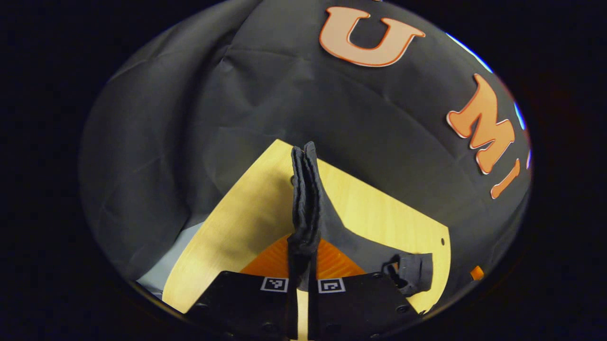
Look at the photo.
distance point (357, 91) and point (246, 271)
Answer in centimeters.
47.8cm

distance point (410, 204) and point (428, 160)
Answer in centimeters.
26.1cm

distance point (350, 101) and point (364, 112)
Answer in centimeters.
5.6cm

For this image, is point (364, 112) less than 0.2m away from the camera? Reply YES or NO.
NO

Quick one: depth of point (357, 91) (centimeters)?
35.2cm

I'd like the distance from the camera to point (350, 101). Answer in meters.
0.385m

